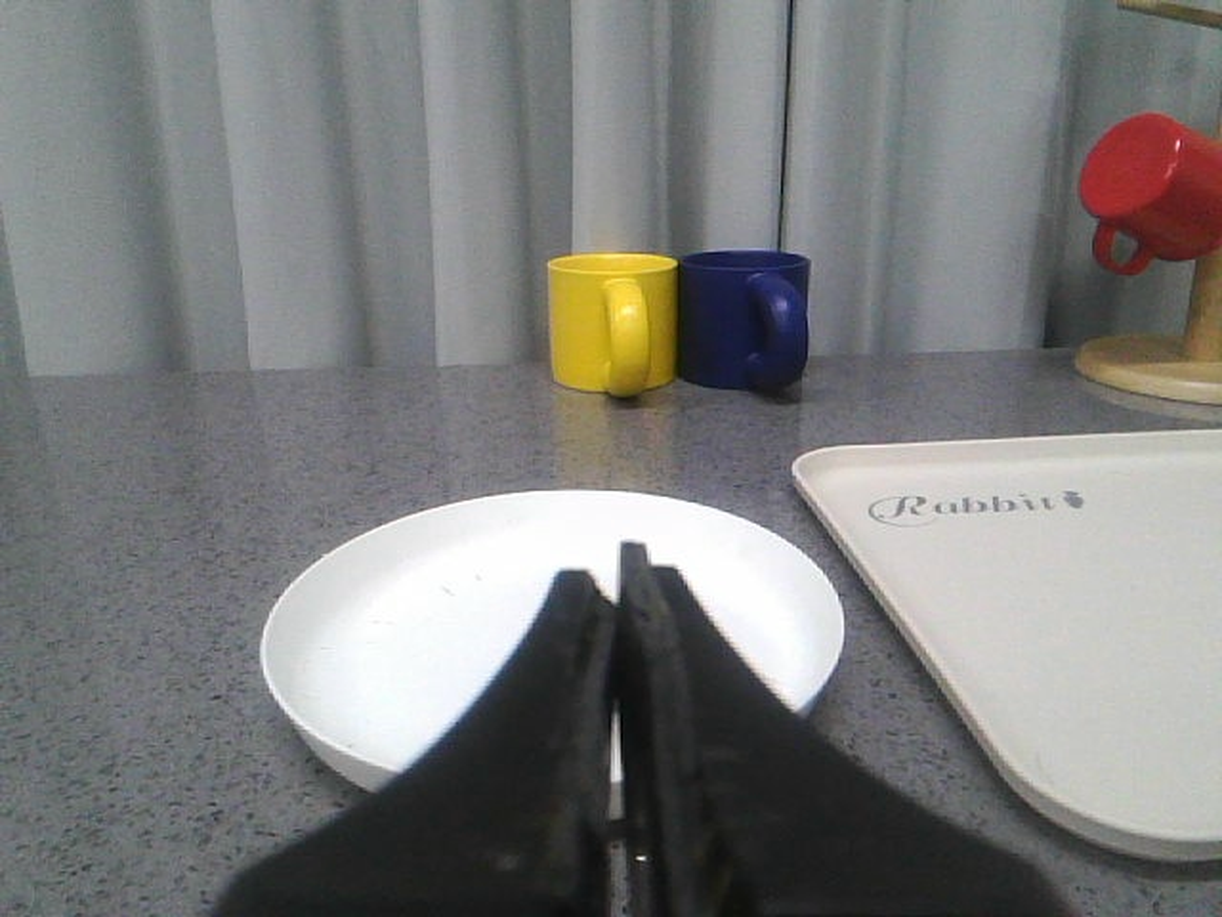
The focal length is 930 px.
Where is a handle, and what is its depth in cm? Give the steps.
Position in the image: (778, 363)
Edge pixels: (777, 274), (777, 388)
Apparent size = 388 − 274 = 114 px
True size ≈ 7.1 cm
Distance from the camera = focal length × true size / apparent size = 930 × 7.1 / 114 = 57.9 cm
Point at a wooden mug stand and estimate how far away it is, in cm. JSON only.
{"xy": [1148, 363], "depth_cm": 61.5}
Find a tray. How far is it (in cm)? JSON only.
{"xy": [1045, 568], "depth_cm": 36.1}
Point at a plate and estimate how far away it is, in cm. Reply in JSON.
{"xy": [384, 640], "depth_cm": 32.4}
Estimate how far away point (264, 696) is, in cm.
29.6
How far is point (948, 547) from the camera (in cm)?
37.9
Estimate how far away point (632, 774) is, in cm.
10.3
